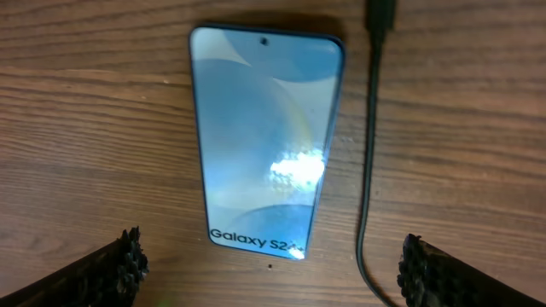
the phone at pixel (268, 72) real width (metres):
0.075
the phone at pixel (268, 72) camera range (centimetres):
13.3
